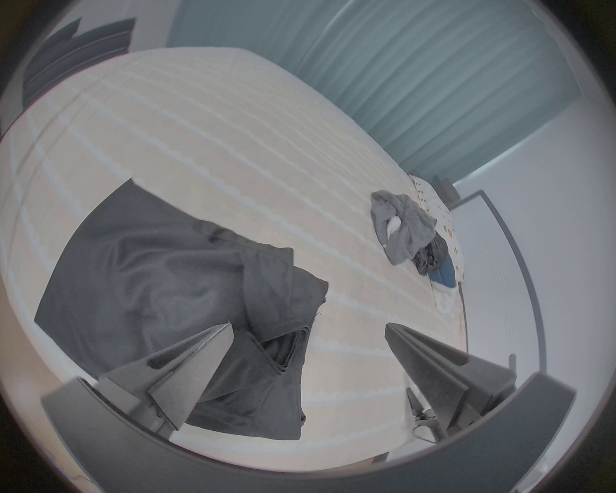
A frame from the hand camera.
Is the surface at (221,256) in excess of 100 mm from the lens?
yes

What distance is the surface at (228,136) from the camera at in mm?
About 265 mm from the camera.

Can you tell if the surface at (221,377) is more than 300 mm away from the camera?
no

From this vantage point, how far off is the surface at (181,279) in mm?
I'd say 140 mm.

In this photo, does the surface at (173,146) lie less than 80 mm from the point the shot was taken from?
no

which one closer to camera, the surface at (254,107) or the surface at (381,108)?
That's the surface at (254,107).

